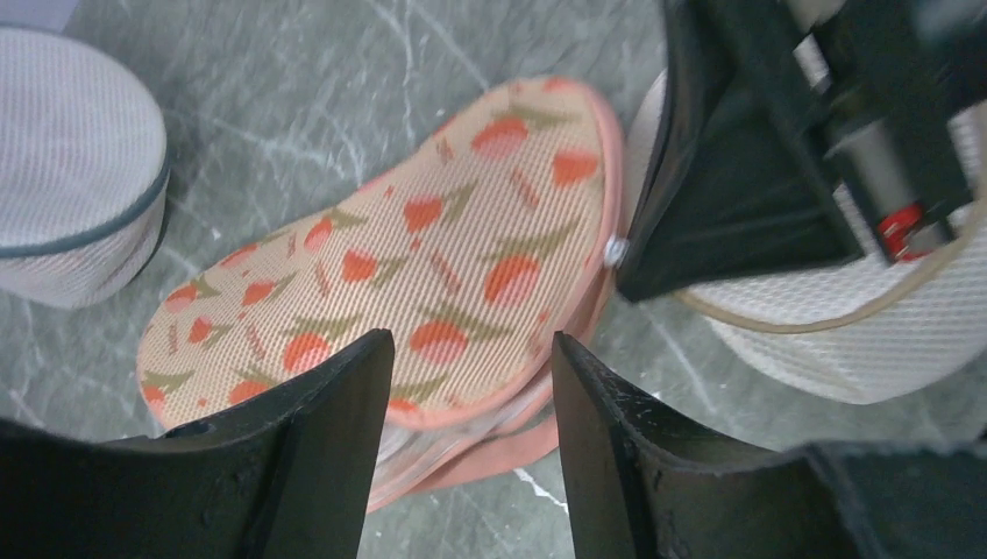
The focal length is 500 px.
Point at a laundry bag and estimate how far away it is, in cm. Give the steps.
Pixel: (84, 154)
Opposite edges: (83, 44), (83, 305)
Size in the image = 305 − 44 = 261 px
Real size ≈ 18.1 cm
Distance = focal length × real size / size in the image = 500 × 18.1 / 261 = 34.7 cm
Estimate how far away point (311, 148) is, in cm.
36.1
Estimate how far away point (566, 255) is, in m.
0.204
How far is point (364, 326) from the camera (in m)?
0.246
